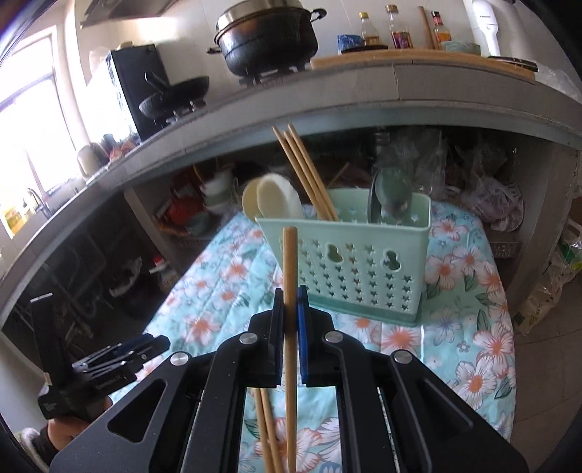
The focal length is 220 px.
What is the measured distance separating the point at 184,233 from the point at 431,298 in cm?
89.6

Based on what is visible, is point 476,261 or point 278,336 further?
point 476,261

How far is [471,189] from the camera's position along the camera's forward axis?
17.91 inches

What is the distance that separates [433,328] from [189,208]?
98.1cm

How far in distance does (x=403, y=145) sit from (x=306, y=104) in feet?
1.068

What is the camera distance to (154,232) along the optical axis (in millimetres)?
890

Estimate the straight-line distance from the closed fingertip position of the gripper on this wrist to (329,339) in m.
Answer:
0.050

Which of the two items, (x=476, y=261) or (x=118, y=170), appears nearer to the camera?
(x=476, y=261)

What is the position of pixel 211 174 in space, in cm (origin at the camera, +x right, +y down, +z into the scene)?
(-40.8, -35.2, 110.7)

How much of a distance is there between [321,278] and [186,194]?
3.129ft

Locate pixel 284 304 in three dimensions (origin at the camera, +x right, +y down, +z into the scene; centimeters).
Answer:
(-0.2, 3.2, 10.9)

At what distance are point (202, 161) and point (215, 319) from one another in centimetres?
95.5

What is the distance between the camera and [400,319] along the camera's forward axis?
232 mm

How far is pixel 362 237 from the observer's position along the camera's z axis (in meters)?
0.188

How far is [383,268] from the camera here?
0.650 ft

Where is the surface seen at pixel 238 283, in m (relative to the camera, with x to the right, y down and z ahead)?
(-0.087, 0.074, 0.376)

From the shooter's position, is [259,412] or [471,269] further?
[471,269]

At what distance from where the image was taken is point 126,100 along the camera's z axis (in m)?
0.693

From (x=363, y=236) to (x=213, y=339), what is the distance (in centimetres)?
25.6

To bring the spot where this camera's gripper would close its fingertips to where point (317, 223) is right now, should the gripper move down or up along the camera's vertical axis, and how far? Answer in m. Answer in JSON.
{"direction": "up", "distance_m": 0.053}

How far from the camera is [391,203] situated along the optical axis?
0.189 m

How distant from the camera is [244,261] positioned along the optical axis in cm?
41.8

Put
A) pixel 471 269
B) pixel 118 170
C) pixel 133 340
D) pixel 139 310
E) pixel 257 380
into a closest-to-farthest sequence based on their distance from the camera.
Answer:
1. pixel 257 380
2. pixel 133 340
3. pixel 471 269
4. pixel 118 170
5. pixel 139 310

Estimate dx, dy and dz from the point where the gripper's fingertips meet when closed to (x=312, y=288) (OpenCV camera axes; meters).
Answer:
(0.030, 0.025, 0.157)

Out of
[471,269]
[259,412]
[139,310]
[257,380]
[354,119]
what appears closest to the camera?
[257,380]

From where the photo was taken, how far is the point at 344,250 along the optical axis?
0.690 feet

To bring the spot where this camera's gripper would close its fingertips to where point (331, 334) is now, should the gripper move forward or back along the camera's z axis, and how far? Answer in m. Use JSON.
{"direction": "back", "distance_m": 0.045}
